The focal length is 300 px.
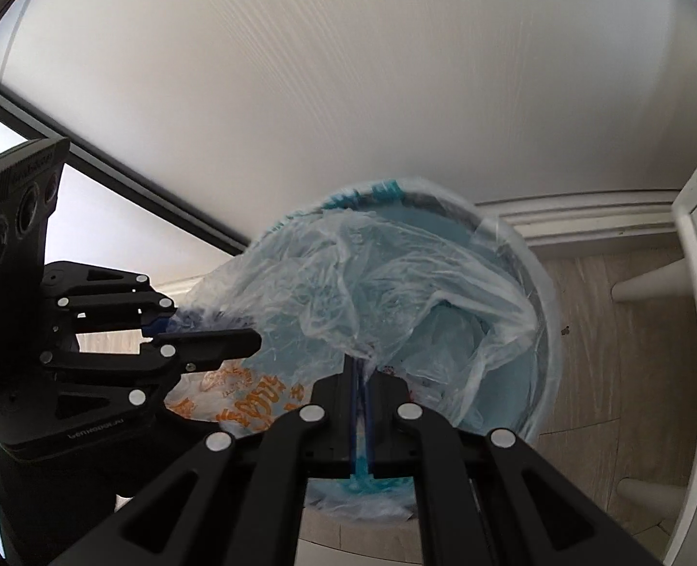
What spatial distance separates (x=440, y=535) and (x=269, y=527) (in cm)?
3.2

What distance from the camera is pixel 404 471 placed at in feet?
0.21

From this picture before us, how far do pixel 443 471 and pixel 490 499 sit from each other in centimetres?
1.7

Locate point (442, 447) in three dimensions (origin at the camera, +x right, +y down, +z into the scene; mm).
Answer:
(23, 40, 61)

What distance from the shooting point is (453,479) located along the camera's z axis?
1.99 inches

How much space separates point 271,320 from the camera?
14.4cm

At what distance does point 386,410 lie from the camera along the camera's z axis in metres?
0.08

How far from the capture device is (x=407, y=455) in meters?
0.07

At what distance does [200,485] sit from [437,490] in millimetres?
52

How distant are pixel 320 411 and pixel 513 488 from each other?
5.6 cm

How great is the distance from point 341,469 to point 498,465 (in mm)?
40

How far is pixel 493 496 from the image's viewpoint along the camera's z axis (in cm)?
5.0

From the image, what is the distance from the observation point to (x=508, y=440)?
0.06 m

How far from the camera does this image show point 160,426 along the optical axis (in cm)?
10.6

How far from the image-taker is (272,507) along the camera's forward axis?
0.04m

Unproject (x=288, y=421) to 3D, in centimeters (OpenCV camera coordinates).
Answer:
(-1.7, 3.8, 7.3)

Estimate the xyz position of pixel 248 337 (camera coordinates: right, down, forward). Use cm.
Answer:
(-5.0, 2.7, 13.8)
